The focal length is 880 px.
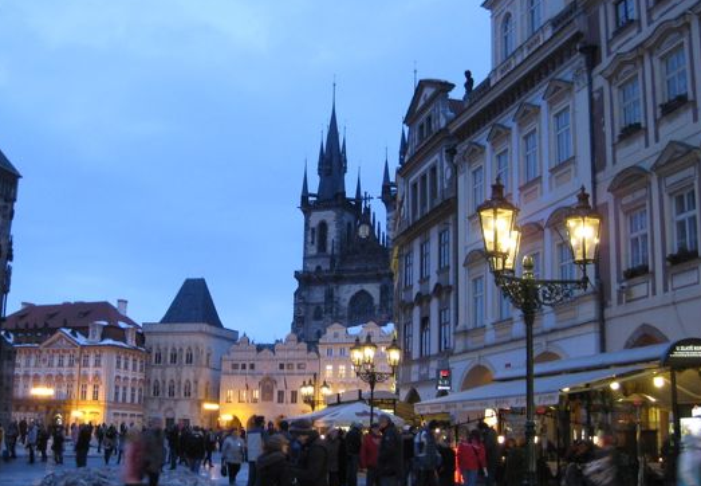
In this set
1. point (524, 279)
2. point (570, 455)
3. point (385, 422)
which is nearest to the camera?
point (524, 279)

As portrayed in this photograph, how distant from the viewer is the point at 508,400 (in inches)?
747

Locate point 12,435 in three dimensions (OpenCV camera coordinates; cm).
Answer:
(-1517, 864, 3862)

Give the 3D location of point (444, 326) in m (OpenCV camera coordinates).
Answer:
(3.55, 3.18, 33.27)

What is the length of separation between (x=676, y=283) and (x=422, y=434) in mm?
6648

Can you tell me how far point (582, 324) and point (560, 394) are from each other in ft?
19.9

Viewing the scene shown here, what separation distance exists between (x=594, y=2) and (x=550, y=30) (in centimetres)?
270

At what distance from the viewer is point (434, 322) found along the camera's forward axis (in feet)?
112

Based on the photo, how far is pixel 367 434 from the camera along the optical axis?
17.6 metres

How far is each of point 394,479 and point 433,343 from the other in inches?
808

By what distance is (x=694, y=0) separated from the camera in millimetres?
19863

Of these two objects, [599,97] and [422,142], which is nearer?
[599,97]

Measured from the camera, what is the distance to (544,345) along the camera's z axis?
81.6ft

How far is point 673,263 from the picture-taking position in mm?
19766

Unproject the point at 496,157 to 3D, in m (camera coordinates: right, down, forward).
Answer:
(4.83, -2.81, 29.22)

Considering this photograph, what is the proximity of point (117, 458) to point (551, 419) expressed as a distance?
27065 millimetres

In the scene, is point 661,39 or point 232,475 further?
point 232,475

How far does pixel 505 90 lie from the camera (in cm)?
2802

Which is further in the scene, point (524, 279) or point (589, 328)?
point (589, 328)

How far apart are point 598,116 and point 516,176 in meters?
4.52

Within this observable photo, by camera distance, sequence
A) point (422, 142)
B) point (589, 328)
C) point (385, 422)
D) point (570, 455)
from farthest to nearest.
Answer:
point (422, 142), point (589, 328), point (570, 455), point (385, 422)

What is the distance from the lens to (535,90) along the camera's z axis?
26.6 meters

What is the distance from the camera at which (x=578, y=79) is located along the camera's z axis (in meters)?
24.2
